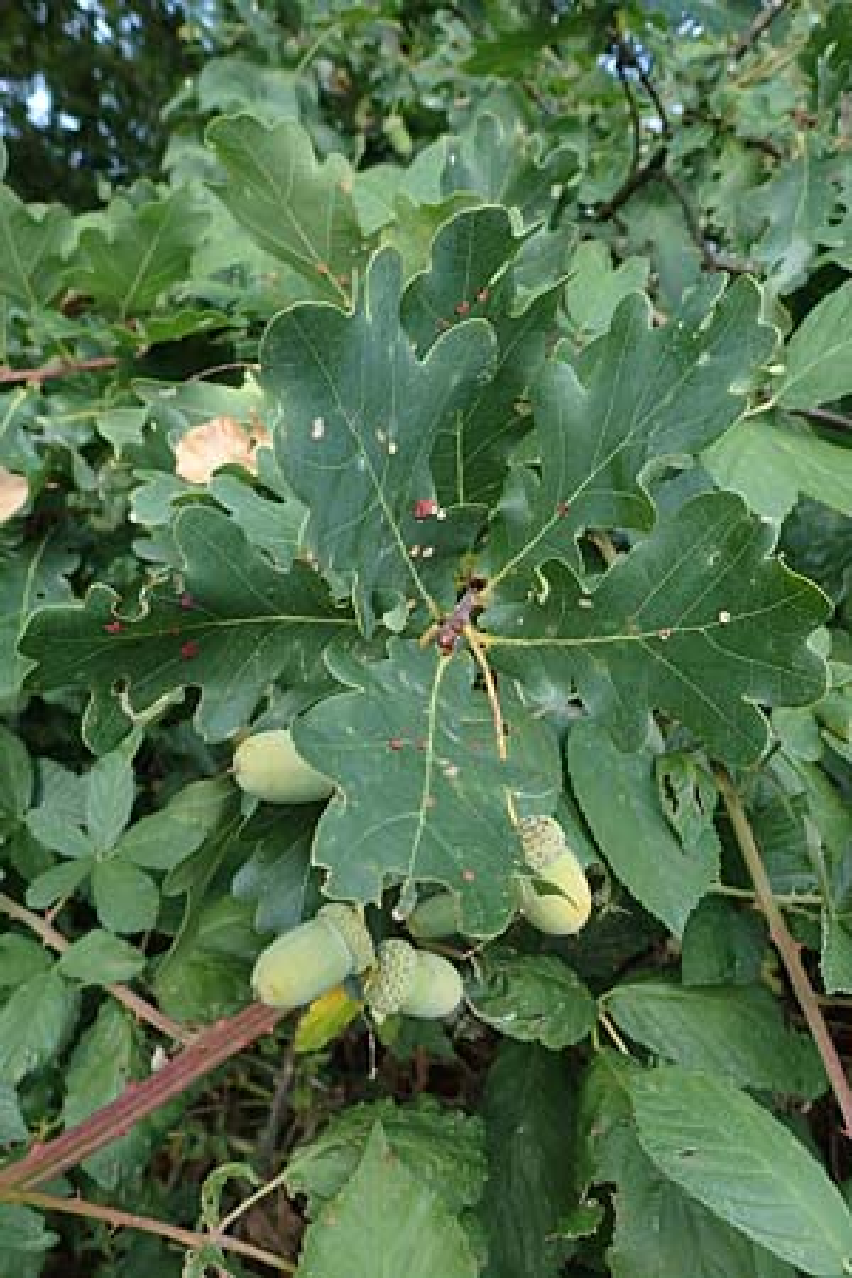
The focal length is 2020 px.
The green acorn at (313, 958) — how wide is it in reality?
15mm.

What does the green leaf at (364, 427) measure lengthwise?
74mm.

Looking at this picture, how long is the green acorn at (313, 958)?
28mm.

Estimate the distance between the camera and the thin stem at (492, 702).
422mm.

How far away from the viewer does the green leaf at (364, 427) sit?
404mm.

